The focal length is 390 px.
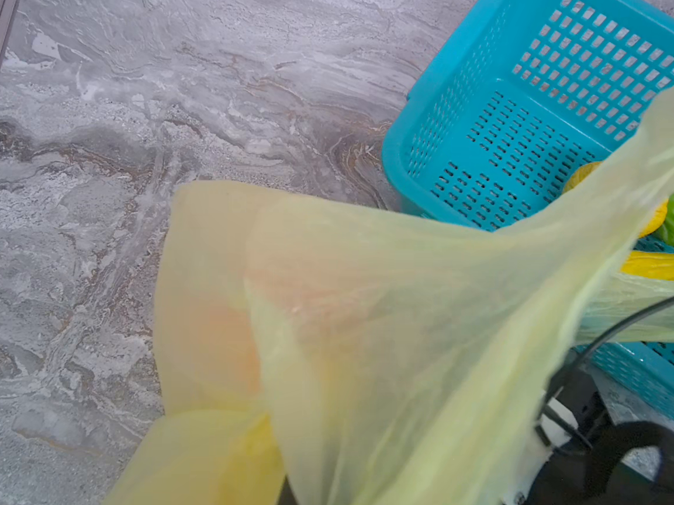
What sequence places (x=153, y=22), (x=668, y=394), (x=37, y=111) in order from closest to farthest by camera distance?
(x=668, y=394), (x=37, y=111), (x=153, y=22)

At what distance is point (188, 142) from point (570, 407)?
344mm

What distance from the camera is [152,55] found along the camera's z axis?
0.381 meters

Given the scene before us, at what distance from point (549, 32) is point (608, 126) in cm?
10.7

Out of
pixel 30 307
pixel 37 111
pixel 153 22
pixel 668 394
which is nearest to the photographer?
pixel 668 394

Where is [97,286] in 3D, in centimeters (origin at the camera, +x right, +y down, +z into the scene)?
(-19.7, 2.6, 31.4)

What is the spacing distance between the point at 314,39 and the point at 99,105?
0.223 meters

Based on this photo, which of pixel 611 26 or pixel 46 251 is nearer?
pixel 46 251

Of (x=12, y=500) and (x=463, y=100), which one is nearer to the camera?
(x=12, y=500)

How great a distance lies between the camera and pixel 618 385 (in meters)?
0.348

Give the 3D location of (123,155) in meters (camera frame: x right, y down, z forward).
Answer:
(-0.196, -0.083, 0.348)

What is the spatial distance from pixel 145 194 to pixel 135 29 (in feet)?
0.578

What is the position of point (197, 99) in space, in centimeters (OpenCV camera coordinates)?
(-13.6, -14.0, 37.3)

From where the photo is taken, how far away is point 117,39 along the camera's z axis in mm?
381

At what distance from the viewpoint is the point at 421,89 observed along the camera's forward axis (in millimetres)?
280

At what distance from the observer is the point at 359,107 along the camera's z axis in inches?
15.50

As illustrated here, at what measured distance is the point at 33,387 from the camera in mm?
289

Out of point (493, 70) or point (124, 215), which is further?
point (493, 70)

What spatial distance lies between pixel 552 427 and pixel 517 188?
0.782 feet

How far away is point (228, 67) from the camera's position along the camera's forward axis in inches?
15.27

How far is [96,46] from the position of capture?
377mm

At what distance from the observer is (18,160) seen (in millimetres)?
335

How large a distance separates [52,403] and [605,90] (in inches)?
21.11
